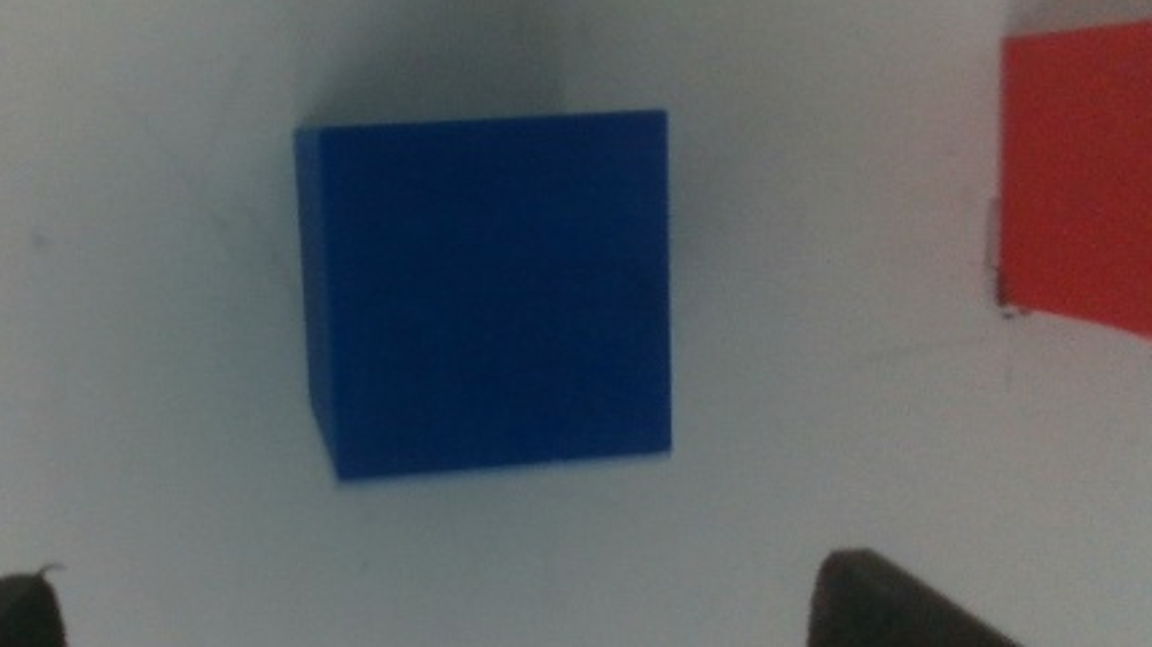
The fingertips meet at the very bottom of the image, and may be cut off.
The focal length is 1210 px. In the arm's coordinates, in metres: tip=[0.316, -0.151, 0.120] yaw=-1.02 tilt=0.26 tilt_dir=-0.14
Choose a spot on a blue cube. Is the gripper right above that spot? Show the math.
Blue cube: pixel (484, 224)
Where the gripper would land: (366, 473)
Error right in the image: about 0.019 m
Error up in the image: about 0.035 m
Image right, in the arm's axes = (cos(yaw), sin(yaw)) = (cos(-1.02), sin(-1.02)) = (0.523, -0.852)
Image up, in the arm's axes = (-sin(yaw), cos(yaw)) = (0.852, 0.523)
Move = error right * image right + error up * image up = 0.019 * (0.523, -0.852) + 0.035 * (0.852, 0.523) = (0.040, 0.002) m
Goal = tip + move = (0.316, -0.151) + (0.040, 0.002) = (0.356, -0.149) m
Length of the move = sqrt(0.040^2 + 0.002^2) = 0.040 m
Lined up (within 0.02 m)? 0.040 >= 0.02, so no
